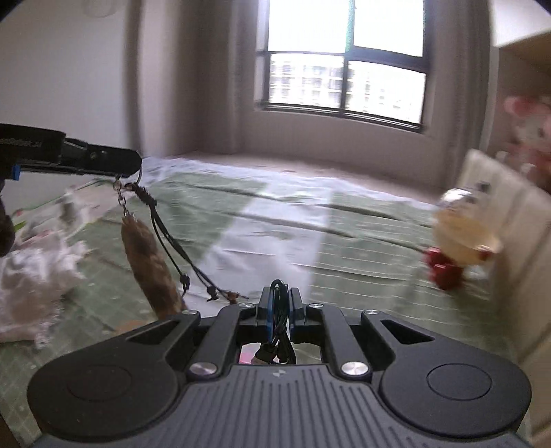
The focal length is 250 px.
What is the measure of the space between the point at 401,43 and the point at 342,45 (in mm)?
483

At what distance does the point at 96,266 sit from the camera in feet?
1.946

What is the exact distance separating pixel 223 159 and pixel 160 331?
2.020 metres

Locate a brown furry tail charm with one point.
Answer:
[148,265]

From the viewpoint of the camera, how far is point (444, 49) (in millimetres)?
1217

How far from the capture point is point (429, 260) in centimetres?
67.5

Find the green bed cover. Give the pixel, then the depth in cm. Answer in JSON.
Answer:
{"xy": [344, 248], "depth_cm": 73.0}

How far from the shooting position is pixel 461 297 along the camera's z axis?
547mm

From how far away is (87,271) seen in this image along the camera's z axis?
22.50 inches

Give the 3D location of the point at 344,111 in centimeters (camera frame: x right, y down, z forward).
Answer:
(52.5, -96.4, 183.3)

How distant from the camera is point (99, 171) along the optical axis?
0.489 ft

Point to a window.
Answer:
(344, 62)

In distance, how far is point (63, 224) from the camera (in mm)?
703

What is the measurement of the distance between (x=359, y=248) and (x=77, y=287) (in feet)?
2.636

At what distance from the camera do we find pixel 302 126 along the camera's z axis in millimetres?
1954

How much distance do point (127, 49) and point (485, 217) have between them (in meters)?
2.095

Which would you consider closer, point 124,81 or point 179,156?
point 124,81

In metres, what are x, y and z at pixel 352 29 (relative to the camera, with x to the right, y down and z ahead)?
(0.578, -1.595, 1.480)

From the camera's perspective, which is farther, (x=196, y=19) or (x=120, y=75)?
(x=196, y=19)

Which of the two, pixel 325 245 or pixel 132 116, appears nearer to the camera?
pixel 325 245
